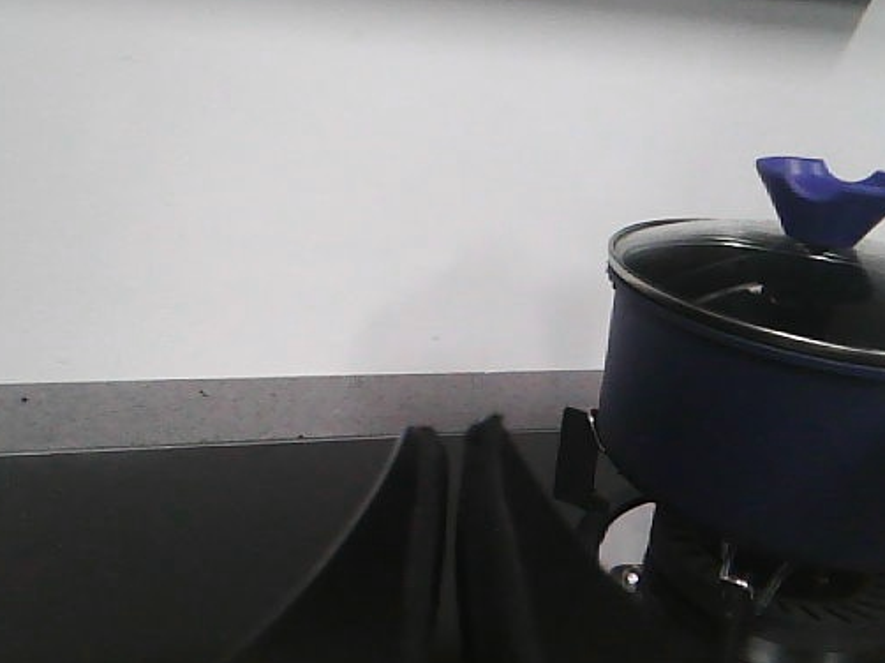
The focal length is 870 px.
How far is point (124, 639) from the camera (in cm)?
33.9
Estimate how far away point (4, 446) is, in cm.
46.7
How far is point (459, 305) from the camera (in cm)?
60.5
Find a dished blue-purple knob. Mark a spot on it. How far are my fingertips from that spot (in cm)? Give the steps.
Where the fingertips would meet: pixel (454, 489), depth ≈ 11.6 cm
Dished blue-purple knob: pixel (827, 210), depth ≈ 34.4 cm
Forward = object depth - fingertip depth = 34.4 - 11.6 = 22.8 cm
Right of the fingertips ≈ 14.6 cm
Down from the fingertips ≈ -4.5 cm
Straight-line distance = √(forward² + right² + down²) = √(22.8² + 14.6² + (-4.5)²) = 27.4 cm
